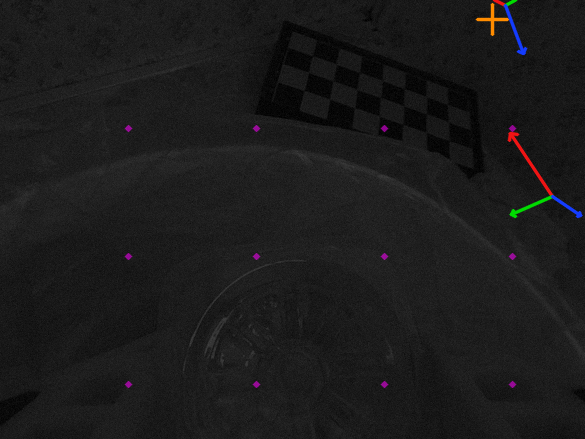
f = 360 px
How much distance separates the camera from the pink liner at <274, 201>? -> The depth is 16.7 cm.
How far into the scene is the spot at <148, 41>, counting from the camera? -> The depth is 51.3 cm.
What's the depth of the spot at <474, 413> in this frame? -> It's 6.0 cm away.
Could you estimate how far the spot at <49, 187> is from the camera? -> 11.0 cm.
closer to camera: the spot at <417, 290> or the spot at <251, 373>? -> Looks like the spot at <251, 373>.
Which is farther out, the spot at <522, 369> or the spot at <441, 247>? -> I'd go with the spot at <441, 247>.
